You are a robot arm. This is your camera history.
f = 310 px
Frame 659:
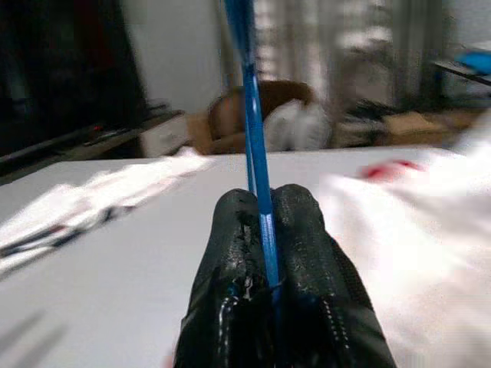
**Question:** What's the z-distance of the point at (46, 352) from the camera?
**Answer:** 30.0 centimetres

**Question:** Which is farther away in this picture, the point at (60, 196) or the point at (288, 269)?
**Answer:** the point at (60, 196)

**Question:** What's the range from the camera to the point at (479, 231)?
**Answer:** 19.5 centimetres

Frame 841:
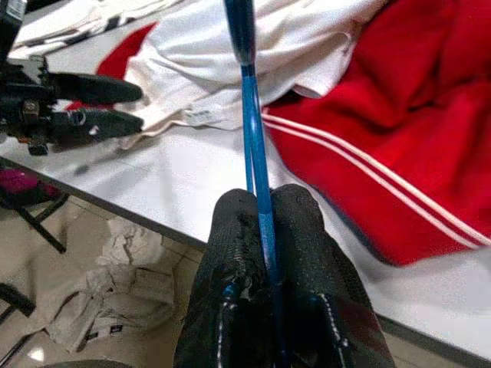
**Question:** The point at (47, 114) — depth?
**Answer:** 23.3 centimetres

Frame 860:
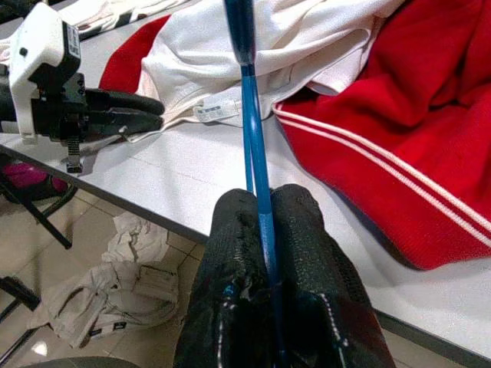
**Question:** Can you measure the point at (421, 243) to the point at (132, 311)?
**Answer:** 94.5 centimetres

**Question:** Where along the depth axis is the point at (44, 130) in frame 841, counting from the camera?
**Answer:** 23.8 centimetres

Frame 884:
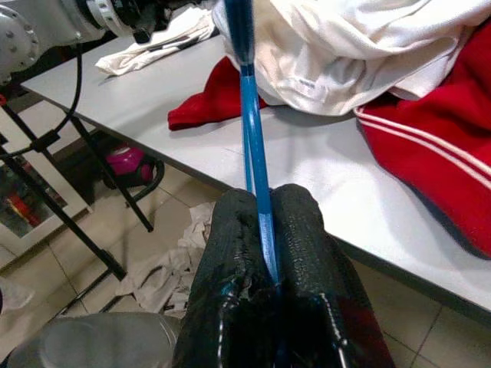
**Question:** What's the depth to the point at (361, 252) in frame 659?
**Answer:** 22.1 centimetres

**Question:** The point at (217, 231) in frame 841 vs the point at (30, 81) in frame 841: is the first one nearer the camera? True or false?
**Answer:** true

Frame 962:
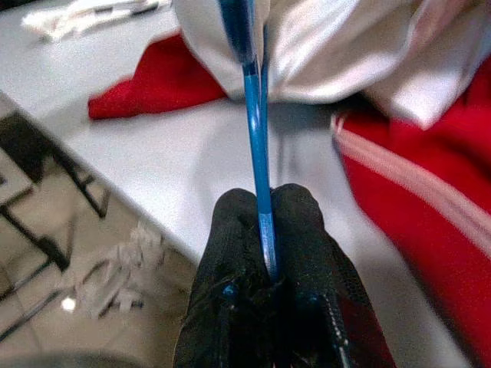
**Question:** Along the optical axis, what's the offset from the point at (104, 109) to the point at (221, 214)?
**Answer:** -20.9 centimetres

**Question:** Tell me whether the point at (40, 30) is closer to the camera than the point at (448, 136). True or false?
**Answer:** false

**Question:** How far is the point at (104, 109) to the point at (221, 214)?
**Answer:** 25.5 centimetres

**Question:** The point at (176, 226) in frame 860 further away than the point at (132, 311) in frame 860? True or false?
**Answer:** false

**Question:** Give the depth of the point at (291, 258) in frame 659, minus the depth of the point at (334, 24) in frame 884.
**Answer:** -17.9 centimetres

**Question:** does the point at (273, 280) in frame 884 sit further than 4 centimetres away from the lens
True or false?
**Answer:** true

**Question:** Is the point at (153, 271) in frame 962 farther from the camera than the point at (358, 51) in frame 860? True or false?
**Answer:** true

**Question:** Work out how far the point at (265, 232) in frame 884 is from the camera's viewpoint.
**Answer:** 7.4 centimetres

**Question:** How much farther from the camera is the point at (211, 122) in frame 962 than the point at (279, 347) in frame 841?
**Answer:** 20.0 centimetres

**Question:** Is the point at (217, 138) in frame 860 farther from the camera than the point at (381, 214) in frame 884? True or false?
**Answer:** true

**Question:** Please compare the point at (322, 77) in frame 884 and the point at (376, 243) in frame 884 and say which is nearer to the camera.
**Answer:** the point at (376, 243) in frame 884

